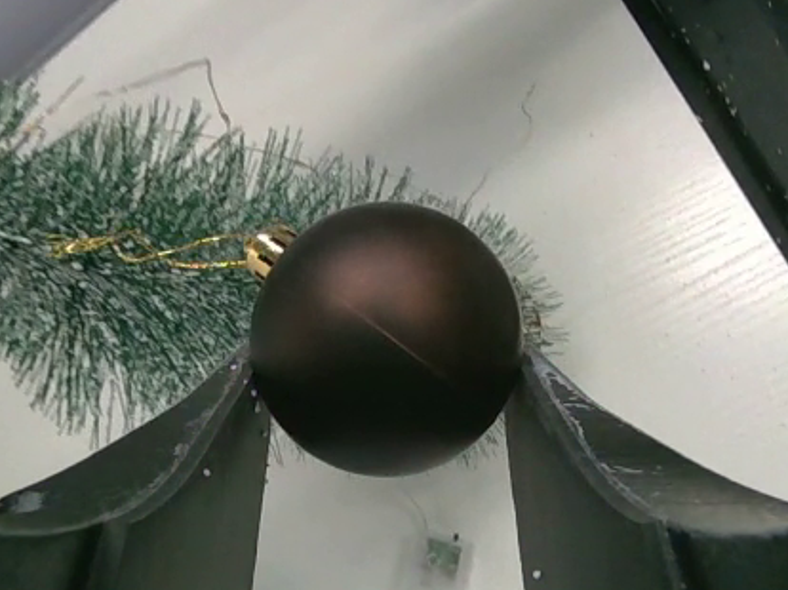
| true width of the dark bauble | 47 millimetres. |
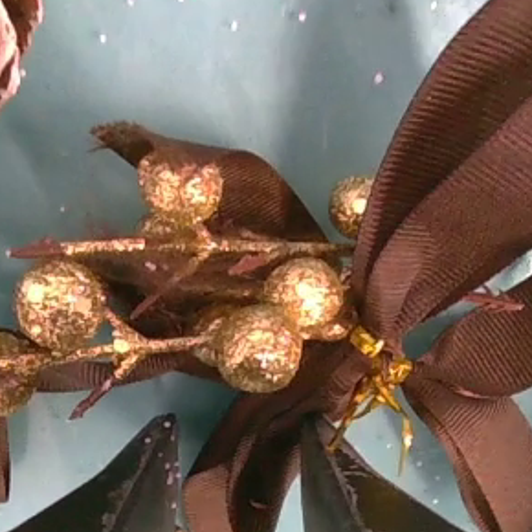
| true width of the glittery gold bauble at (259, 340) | 13 millimetres. |
